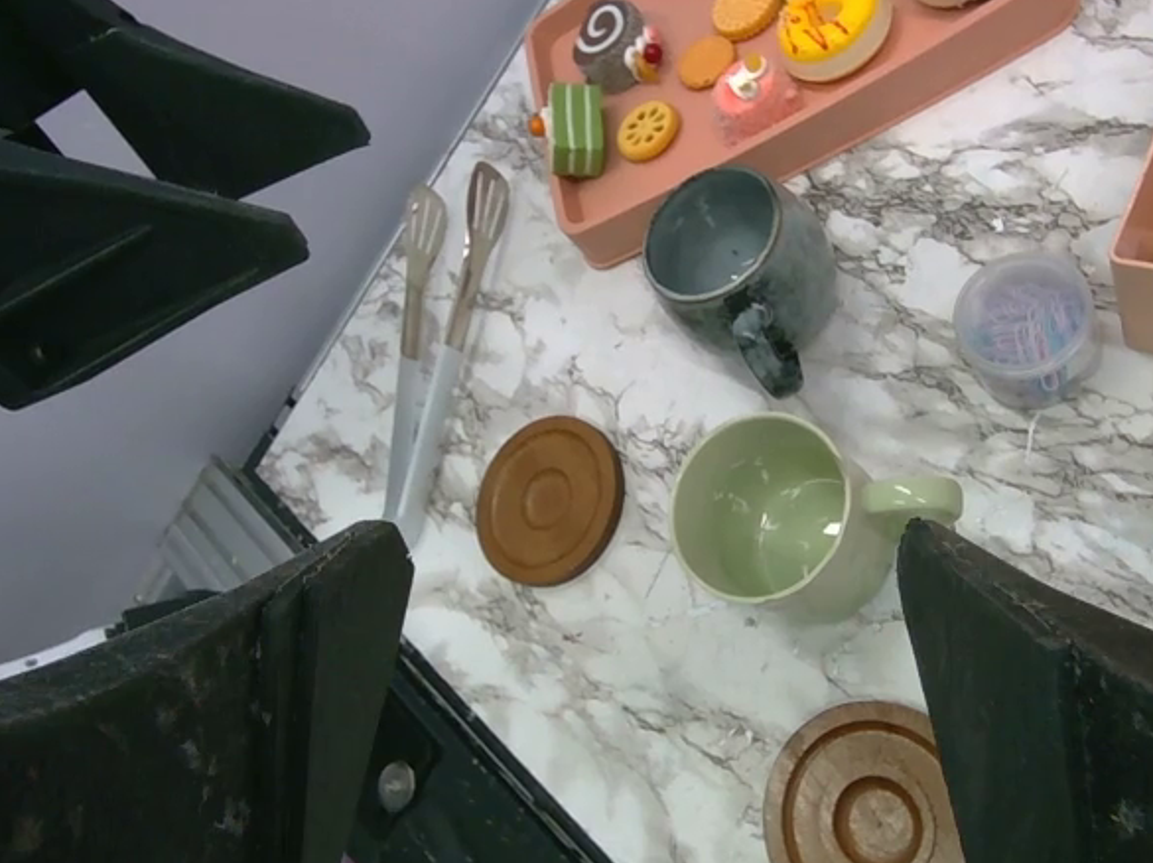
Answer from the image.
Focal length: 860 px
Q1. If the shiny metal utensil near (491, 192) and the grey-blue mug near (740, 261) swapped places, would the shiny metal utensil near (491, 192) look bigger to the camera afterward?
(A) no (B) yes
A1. (B) yes

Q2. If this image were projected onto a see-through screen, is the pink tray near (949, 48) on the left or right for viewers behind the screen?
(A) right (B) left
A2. (B) left

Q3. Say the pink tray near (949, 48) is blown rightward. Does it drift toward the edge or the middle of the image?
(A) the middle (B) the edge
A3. (B) the edge

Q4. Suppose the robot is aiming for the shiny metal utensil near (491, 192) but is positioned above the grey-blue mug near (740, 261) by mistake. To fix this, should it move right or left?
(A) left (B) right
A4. (A) left

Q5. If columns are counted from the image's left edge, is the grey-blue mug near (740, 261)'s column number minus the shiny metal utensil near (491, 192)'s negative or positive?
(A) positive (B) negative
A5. (A) positive

